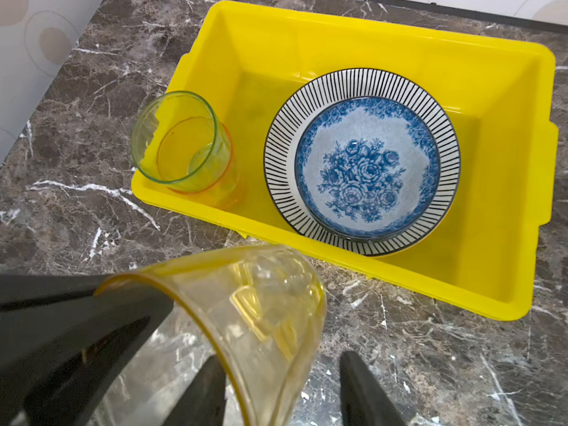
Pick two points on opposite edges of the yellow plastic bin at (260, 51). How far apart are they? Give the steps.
True span ≈ 37.8 cm
Edges: (177, 68), (552, 193)
Span in the image = √((552 - 177)² + (193 - 68)²) = 395 px
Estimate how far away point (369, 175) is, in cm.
27.4
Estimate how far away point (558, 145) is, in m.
0.331
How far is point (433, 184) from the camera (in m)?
0.219
